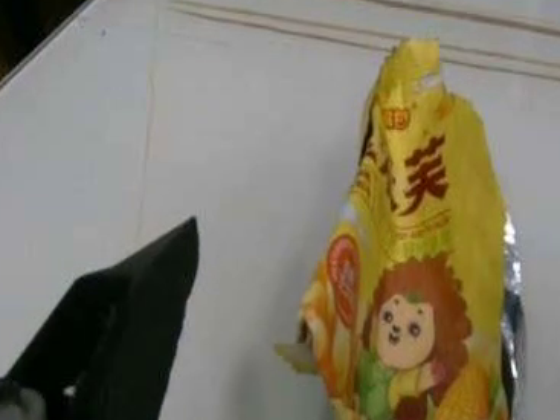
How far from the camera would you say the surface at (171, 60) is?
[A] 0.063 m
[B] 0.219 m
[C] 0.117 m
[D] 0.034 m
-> [B]
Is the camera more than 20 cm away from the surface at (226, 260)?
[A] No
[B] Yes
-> [A]
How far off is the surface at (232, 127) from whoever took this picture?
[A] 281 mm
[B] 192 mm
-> [B]
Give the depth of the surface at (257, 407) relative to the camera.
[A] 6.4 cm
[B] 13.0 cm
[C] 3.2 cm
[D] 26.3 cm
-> [B]
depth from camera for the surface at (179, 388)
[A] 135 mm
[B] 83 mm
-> [A]
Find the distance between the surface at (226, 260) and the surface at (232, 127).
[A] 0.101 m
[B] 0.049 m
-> [B]
